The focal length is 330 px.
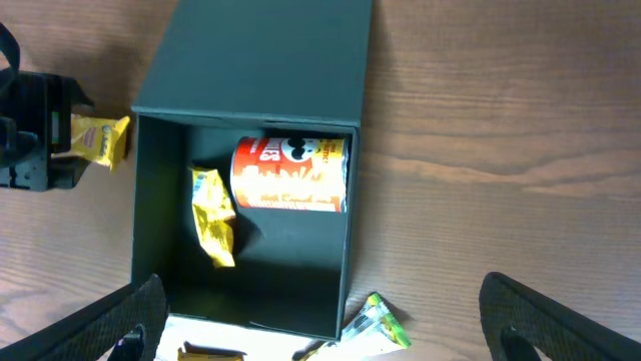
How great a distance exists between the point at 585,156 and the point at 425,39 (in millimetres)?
191

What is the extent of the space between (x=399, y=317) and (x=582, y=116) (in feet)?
0.874

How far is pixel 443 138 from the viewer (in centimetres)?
32.6

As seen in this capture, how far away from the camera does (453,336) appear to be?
0.334m

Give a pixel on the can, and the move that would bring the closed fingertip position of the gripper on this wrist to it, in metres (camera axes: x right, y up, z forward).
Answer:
(290,172), offset (-0.022, 0.040, 0.183)

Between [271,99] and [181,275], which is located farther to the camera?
[181,275]

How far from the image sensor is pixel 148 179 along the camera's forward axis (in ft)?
0.994

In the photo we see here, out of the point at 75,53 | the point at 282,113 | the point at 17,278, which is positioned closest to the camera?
the point at 282,113

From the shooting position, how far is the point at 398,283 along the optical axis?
0.340 m

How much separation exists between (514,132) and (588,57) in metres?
0.094

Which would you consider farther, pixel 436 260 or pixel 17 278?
pixel 17 278

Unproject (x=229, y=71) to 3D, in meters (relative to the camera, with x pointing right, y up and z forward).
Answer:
(-0.078, 0.095, 0.287)

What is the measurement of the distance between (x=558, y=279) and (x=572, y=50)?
221 mm

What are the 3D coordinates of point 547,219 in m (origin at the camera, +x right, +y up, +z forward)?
(0.225, -0.039, 0.316)

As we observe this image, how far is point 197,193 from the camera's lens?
33.3 cm

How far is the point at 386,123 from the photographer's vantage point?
13.11 inches

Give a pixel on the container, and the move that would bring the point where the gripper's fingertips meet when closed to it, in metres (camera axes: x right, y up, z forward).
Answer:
(150, 191), offset (-0.157, 0.023, 0.211)

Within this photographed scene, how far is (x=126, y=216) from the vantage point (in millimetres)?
380

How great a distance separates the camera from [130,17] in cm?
36.6
